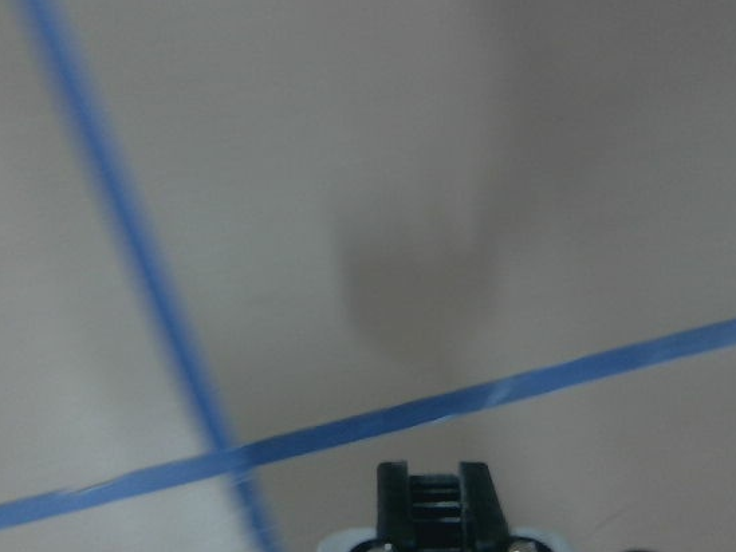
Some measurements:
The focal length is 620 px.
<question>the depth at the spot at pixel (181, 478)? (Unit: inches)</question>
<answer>About 9 inches from the camera.</answer>
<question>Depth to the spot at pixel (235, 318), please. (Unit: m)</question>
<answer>About 0.22 meters.</answer>
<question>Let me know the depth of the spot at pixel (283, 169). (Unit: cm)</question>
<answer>Roughly 21 centimeters from the viewpoint.</answer>
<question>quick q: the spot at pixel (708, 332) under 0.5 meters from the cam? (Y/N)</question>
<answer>Y</answer>
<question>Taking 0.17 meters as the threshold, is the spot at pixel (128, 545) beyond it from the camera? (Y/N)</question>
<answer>Y</answer>
